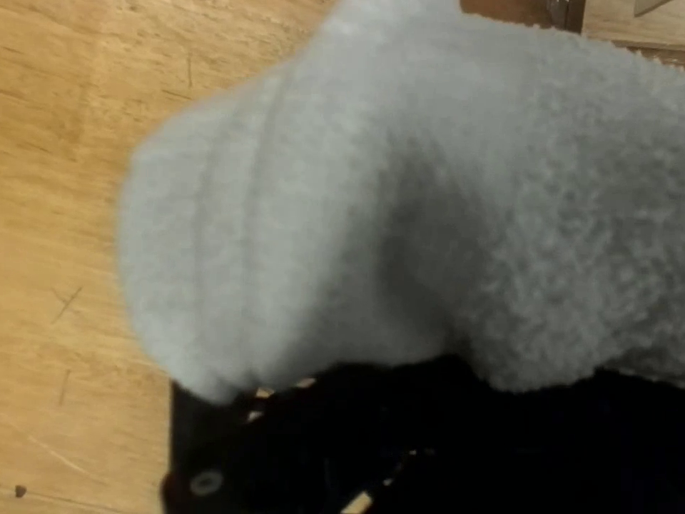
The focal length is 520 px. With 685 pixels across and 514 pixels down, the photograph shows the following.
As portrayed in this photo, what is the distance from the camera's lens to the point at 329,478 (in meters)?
0.106

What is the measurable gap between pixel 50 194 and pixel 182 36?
0.264 feet

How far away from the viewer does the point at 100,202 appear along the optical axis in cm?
21.2

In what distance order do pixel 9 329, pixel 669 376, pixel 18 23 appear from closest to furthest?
pixel 669 376, pixel 18 23, pixel 9 329

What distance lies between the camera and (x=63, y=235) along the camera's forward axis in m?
0.214

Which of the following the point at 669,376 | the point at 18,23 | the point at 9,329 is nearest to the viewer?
the point at 669,376

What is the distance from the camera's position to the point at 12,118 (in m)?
0.203

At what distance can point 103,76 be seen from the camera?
0.201 metres

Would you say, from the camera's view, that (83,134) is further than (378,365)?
Yes

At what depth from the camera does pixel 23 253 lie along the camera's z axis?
214 mm

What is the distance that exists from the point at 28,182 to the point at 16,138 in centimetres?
1.7

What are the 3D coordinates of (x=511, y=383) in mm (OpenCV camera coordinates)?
(32, 24, 98)

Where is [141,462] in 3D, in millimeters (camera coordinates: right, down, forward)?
(-90, 93, 239)

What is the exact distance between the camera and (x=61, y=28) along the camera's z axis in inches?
7.74

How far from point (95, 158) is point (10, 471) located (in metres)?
0.144

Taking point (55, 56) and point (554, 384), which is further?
point (55, 56)

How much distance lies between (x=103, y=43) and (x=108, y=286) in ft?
0.310

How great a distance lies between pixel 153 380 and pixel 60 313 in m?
0.047

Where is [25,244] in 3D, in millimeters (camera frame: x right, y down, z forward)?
(-126, -5, 214)

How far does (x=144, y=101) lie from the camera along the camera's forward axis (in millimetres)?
204

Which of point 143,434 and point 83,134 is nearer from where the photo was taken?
point 83,134

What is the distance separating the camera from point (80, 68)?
0.200 metres

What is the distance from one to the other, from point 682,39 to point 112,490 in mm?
306
